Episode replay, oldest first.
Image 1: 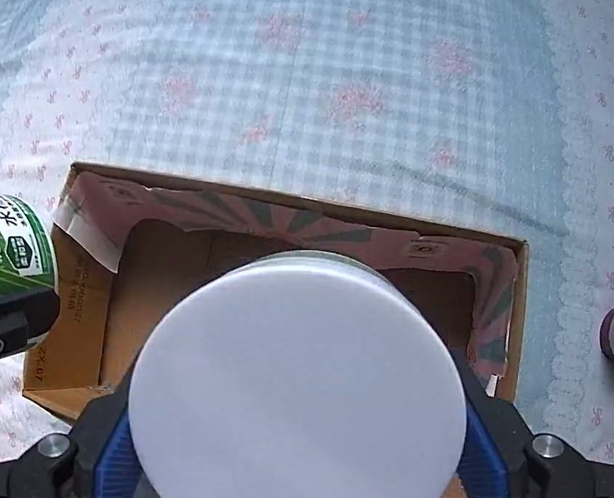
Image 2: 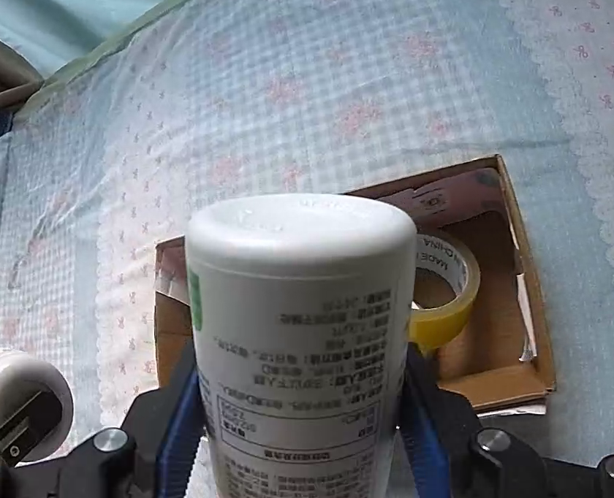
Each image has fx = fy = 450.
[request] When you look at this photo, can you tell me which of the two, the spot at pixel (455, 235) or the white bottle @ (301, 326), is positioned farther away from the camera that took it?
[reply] the spot at pixel (455, 235)
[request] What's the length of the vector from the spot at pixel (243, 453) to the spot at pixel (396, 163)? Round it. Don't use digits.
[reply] thirty-eight centimetres
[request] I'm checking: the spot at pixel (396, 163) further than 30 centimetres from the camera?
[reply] yep
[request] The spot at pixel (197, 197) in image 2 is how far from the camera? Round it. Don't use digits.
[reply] fifty-four centimetres
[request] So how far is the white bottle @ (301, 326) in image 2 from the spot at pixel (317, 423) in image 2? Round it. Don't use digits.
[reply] two centimetres
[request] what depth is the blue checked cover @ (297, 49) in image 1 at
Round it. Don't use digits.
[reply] forty centimetres
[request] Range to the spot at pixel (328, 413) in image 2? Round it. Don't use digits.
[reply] eight centimetres
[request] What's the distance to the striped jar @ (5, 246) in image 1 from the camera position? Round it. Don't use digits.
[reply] fourteen centimetres
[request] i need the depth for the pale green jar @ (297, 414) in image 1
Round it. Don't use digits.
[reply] eight centimetres
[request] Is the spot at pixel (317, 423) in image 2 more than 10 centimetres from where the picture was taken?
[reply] nope
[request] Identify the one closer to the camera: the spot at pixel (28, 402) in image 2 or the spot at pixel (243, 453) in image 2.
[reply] the spot at pixel (243, 453) in image 2
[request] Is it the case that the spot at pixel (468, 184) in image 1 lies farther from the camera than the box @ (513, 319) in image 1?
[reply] yep
